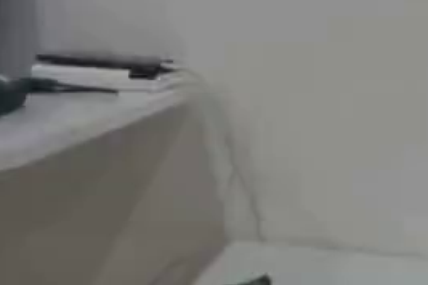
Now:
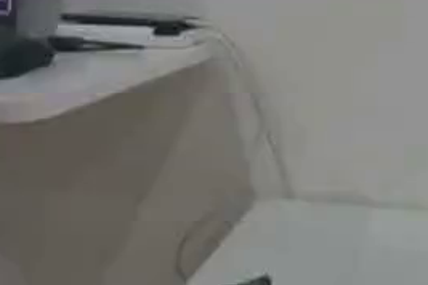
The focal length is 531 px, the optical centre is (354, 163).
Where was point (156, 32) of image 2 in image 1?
[131, 75]
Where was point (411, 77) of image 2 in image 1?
[384, 124]
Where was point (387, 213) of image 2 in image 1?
[359, 258]
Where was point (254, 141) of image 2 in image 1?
[228, 183]
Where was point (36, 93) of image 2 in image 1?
[3, 144]
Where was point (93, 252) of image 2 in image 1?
out of view
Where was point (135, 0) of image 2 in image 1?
[113, 41]
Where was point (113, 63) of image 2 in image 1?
[85, 108]
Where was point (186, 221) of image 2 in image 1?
[158, 262]
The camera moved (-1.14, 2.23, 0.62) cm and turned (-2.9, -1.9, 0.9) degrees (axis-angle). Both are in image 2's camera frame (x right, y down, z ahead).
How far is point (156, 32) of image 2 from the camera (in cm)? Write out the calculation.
Same point in image 1: (131, 75)
Lens distortion: small
Corrected for the turn = (131, 75) rotated by (2.9, 1.9, -0.9) degrees = (148, 52)
Shift in y = 52 - 32 = 20 px
Pixels from centre = 52 - 163 = -111 px
Depth = (focal length * move down - pixels from centre * move ahead) / shift = (531 * 2.23 - (-111) * 0.62) / 20 = (1184.13 - (-68.82)) / 20 = 1252.95 / 20 = 62.6 cm
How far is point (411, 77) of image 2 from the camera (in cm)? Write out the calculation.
Same point in image 1: (384, 124)
Lens distortion: small
Corrected for the turn = (384, 124) rotated by (2.9, 1.9, -0.9) degrees = (401, 96)
Shift in y = 96 - 77 = 19 px
Pixels from centre = 96 - 163 = -67 px
Depth = (focal length * move down - pixels from centre * move ahead) / shift = (531 * 2.23 - (-67) * 0.62) / 19 = (1184.13 - (-41.54)) / 19 = 1225.67 / 19 = 64.5 cm
